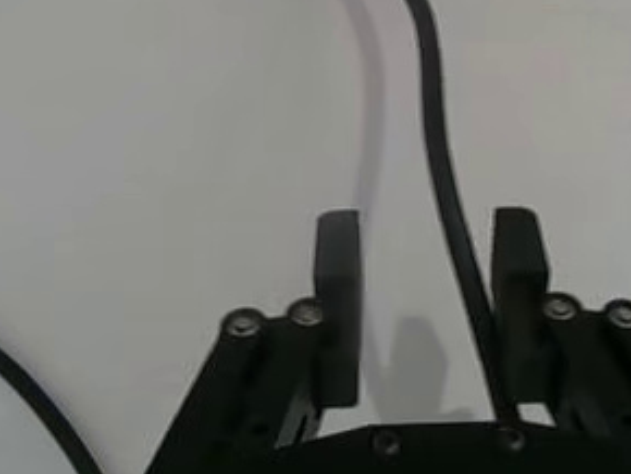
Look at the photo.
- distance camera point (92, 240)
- Point (92, 240) sits about 11.2 inches away.
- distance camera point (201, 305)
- Point (201, 305) sits about 10.7 inches away.
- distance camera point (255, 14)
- Point (255, 14) sits about 11.9 inches away.
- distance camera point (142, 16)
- Point (142, 16) sits about 12.1 inches away.
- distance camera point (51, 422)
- Point (51, 422) sits about 10.4 inches away.
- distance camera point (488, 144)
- Point (488, 144) sits about 10.6 inches away.
